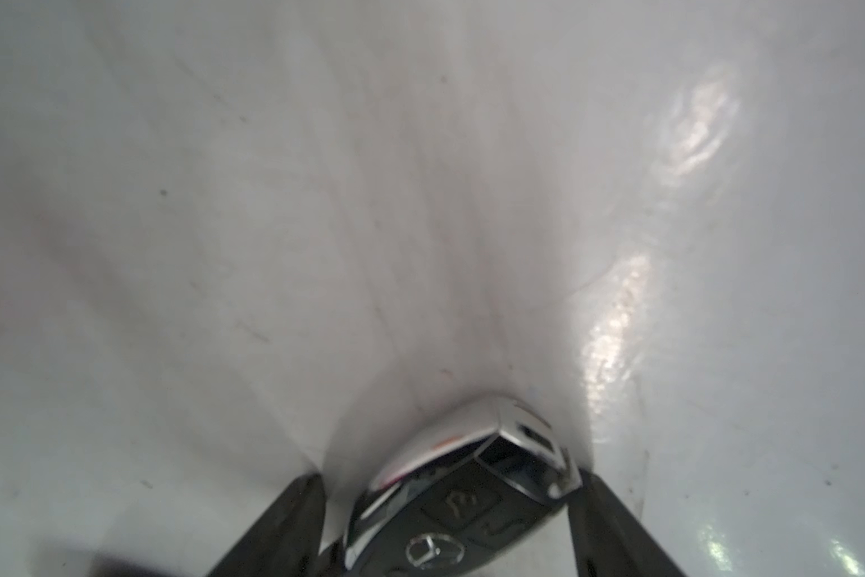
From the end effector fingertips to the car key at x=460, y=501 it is 2.4 centimetres.
